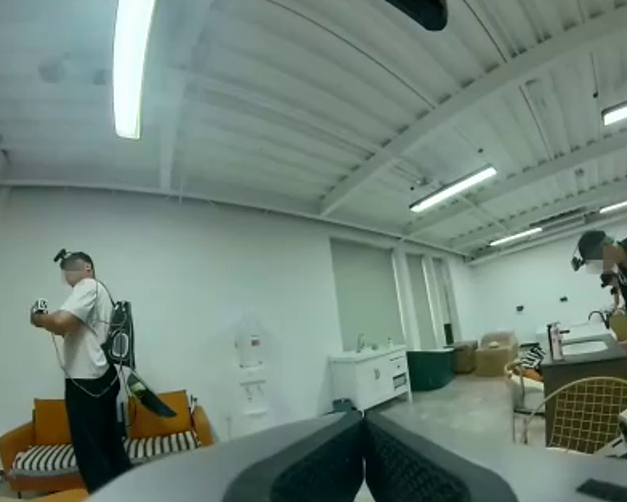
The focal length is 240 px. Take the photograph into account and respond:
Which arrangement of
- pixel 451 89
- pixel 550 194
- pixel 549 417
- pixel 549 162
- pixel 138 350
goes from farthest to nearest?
pixel 550 194 → pixel 549 162 → pixel 138 350 → pixel 451 89 → pixel 549 417

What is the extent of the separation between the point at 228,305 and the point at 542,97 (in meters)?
3.87

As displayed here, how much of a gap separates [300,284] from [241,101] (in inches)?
84.08

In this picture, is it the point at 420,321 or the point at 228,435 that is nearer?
the point at 228,435

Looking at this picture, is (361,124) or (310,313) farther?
(310,313)

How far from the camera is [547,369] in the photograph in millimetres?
841

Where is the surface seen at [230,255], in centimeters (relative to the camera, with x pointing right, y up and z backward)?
(-97.5, -4.3, -285.9)

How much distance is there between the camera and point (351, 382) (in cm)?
256.8

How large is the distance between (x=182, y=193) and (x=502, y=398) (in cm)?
447.2

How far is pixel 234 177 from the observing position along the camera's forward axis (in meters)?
2.84

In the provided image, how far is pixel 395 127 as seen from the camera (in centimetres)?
221.8

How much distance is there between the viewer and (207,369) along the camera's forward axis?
2.30 meters

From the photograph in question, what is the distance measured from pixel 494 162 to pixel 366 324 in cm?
294.9

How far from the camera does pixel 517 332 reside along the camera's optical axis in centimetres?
419.3

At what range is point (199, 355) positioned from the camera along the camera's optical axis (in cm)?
231.8

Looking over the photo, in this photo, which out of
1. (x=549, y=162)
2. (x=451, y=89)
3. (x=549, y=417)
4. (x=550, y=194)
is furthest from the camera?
(x=550, y=194)

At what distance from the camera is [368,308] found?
3642 mm

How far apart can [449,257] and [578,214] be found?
305.5 cm

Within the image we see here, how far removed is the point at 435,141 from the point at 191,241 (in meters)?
2.88

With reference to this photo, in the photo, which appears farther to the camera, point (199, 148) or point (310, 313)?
point (310, 313)

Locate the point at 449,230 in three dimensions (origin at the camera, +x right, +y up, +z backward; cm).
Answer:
(275.4, 50.0, -450.3)

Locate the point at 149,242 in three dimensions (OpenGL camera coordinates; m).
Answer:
(-1.751, 0.128, -2.472)

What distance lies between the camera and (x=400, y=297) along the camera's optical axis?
161.76 inches
